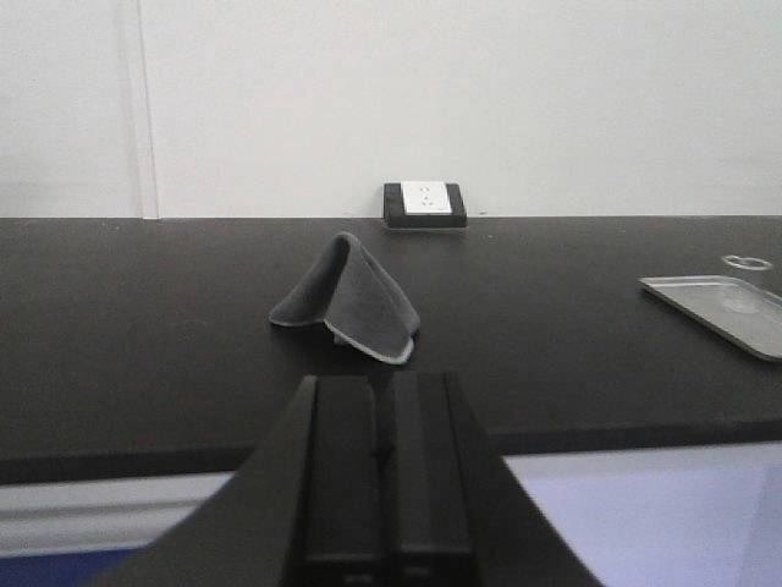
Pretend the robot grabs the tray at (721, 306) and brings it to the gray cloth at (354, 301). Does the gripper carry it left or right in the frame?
left
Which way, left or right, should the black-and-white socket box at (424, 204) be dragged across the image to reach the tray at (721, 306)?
right
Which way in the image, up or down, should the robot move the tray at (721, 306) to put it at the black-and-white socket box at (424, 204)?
up
